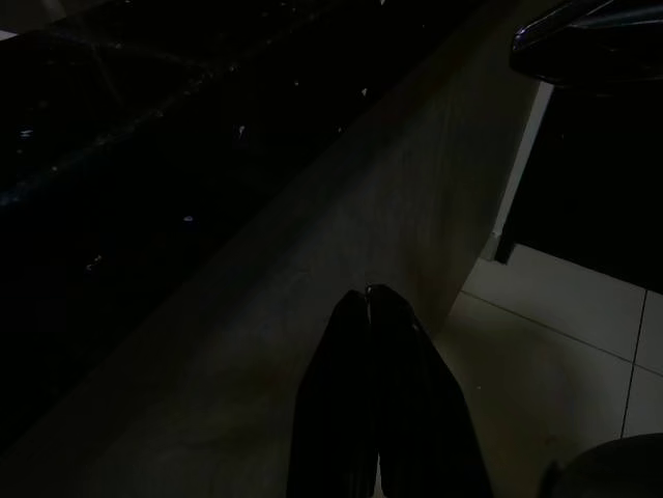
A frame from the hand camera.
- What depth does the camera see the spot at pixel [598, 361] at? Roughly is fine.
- 90 cm
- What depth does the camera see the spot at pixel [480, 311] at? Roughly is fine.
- 101 cm
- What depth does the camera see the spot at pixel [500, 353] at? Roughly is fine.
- 92 cm
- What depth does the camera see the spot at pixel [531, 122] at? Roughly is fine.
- 87 cm
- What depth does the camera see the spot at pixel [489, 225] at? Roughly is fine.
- 94 cm
